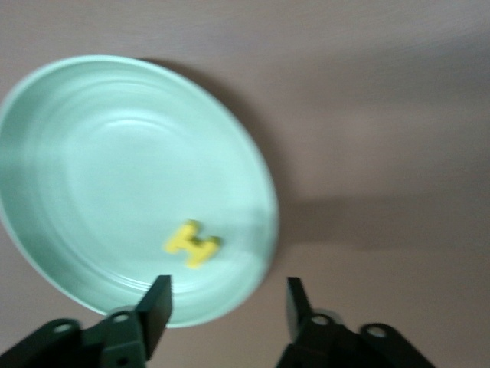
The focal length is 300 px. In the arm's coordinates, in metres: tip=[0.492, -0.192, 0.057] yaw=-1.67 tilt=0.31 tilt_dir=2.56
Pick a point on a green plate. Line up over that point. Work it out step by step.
Green plate: at (119, 152)
Going straight down, the gripper lands at: (241, 253)
Gap right in the image: about -0.083 m
Gap up in the image: about 0.069 m
Image right, in the arm's axes = (cos(yaw), sin(yaw)) = (cos(-1.67), sin(-1.67)) = (-0.099, -0.995)
Image up, in the arm's axes = (-sin(yaw), cos(yaw)) = (0.995, -0.099)
Move = gap right * image right + gap up * image up = -0.083 * (-0.099, -0.995) + 0.069 * (0.995, -0.099) = (0.077, 0.076) m
Target = tip + move = (0.492, -0.192) + (0.077, 0.076) = (0.569, -0.116) m
Length of the move = sqrt(0.077^2 + 0.076^2) = 0.108 m
Lined up before moving (within 0.02 m)? 0.108 >= 0.02, so no
